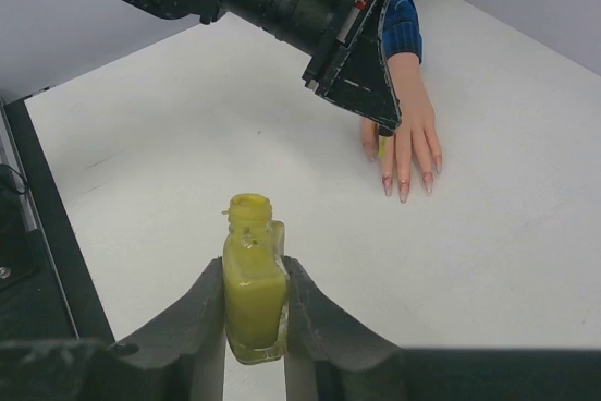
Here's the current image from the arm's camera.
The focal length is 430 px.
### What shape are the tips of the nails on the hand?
Long and rounded

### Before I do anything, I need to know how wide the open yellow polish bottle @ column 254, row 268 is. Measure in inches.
~0.7 in

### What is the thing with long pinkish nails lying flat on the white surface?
A human-looking hand

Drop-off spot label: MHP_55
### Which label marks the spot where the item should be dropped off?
The item should go to the spot labelled MHP_55.

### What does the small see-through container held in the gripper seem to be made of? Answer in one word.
Glass

